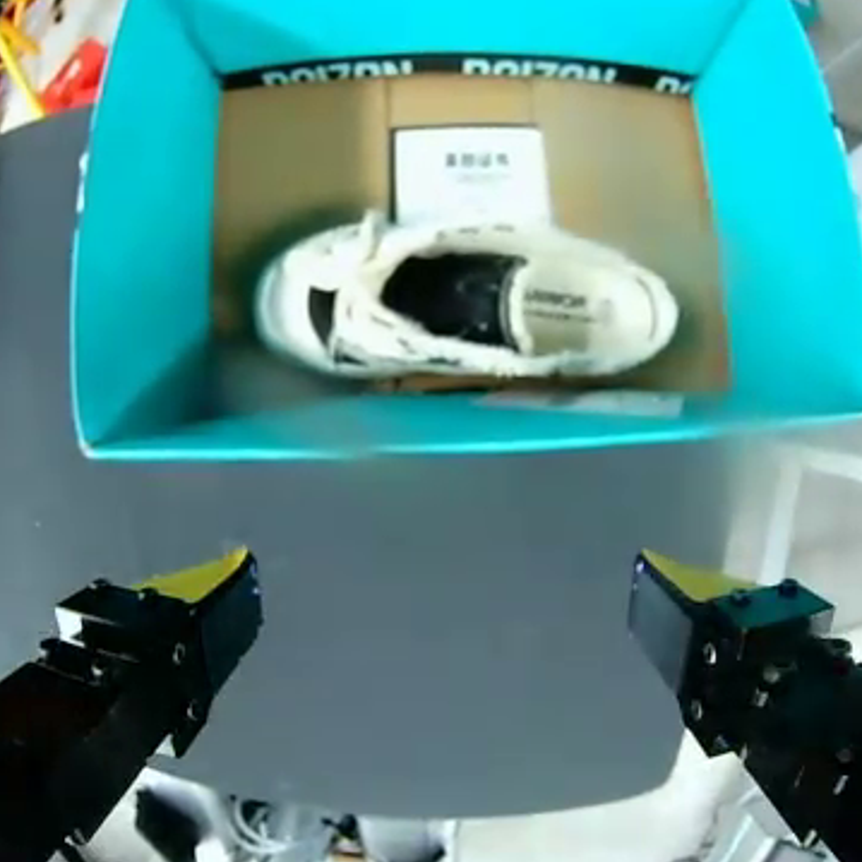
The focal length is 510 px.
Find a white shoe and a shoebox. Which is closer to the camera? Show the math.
White shoe: at (366, 301), depth ~ 26.3 cm
Shoebox: at (253, 109), depth ~ 33.6 cm
Depths: 26.3 < 33.6
Closer: white shoe
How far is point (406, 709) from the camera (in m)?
0.351
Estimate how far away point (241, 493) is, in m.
0.348
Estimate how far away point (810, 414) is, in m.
0.207
